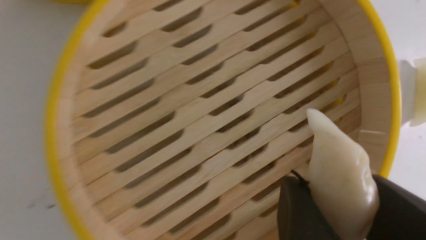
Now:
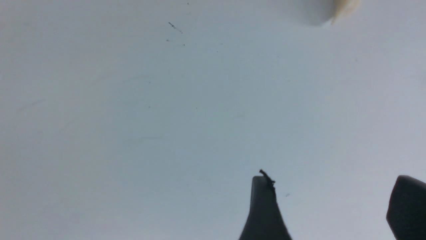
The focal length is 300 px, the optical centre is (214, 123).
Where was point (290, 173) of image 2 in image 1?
out of view
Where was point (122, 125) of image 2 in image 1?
out of view
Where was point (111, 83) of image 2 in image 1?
out of view
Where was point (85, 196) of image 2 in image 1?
out of view
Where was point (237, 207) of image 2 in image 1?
out of view
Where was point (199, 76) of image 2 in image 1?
out of view
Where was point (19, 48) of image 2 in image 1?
out of view
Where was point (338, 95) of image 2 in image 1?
out of view
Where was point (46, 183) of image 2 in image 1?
out of view
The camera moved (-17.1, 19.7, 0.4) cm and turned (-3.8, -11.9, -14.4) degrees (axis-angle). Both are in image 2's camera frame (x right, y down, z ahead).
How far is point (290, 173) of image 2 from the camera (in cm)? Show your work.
Match in image 1: out of view, so can't triangulate
Depth by eye ≈ 27.1 cm
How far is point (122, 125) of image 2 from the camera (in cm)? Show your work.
Match in image 1: out of view, so can't triangulate
Depth by eye ≈ 27.2 cm
